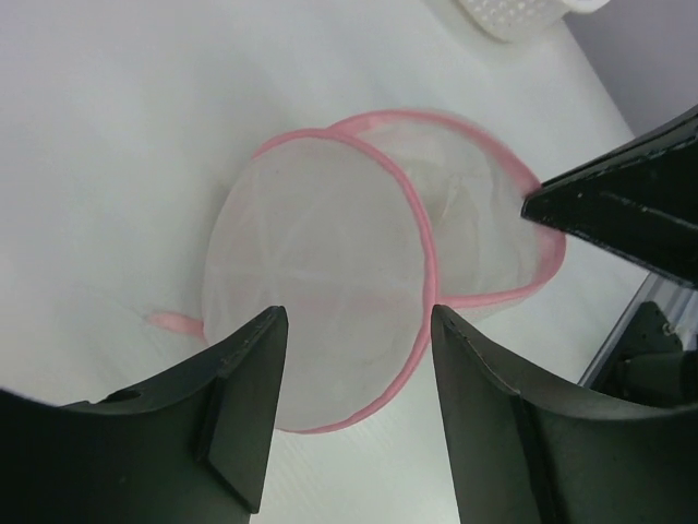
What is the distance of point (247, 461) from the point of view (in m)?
0.099

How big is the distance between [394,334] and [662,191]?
12.5cm

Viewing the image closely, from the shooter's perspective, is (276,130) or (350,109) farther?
(350,109)

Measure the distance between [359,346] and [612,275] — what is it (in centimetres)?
38.8

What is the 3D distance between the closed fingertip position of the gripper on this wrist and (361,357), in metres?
0.047

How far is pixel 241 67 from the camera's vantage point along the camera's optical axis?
314 mm

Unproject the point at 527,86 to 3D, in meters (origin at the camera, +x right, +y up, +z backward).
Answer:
(0.188, 0.191, -0.460)

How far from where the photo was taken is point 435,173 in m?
0.246

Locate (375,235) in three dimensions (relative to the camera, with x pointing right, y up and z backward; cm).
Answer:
(1.0, 1.2, -19.3)

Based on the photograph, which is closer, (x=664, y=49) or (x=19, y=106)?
(x=19, y=106)

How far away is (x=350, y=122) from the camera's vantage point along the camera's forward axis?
0.236 m

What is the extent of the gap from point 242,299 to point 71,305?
0.101 m

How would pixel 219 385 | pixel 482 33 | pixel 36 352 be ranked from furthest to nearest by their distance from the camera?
pixel 482 33 → pixel 36 352 → pixel 219 385

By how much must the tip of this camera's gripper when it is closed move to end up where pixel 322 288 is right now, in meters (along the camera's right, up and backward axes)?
(-0.016, 0.007, -0.049)

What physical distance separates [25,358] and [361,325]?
7.14 inches

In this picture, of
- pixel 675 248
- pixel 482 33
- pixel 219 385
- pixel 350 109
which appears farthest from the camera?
pixel 482 33

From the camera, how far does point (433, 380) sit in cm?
33.3

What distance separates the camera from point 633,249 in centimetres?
18.7

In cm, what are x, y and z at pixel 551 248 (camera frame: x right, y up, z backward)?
(9.4, 0.7, -20.2)

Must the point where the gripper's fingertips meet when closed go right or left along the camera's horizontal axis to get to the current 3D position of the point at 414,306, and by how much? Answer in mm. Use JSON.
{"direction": "right", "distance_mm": 25}

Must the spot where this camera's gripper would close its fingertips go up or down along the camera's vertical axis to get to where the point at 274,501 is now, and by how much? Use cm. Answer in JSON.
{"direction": "down", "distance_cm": 12.9}

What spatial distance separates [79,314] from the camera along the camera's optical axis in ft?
0.778

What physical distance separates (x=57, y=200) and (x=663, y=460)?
29.2 centimetres

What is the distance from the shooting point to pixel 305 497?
0.892ft

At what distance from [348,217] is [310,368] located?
73 millimetres

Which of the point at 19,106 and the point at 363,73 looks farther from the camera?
the point at 363,73

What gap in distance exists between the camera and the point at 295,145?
0.227 m
